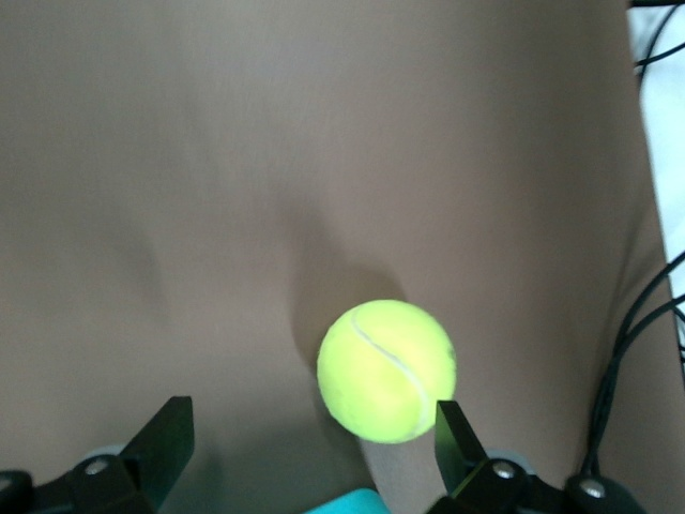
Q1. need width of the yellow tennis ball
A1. about 6.4 cm

